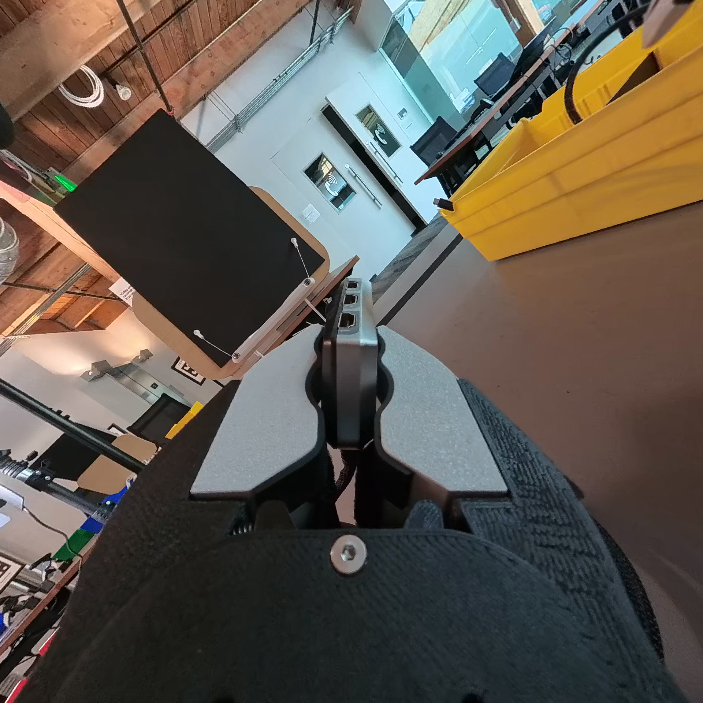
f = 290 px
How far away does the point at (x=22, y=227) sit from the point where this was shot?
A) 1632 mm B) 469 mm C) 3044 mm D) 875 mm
C

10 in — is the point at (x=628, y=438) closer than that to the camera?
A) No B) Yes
B

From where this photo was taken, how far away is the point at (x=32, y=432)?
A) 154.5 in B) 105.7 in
A

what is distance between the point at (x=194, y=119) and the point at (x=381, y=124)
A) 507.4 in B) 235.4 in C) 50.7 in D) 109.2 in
D

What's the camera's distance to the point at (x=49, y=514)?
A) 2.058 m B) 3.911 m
B

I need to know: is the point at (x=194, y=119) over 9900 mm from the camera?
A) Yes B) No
B

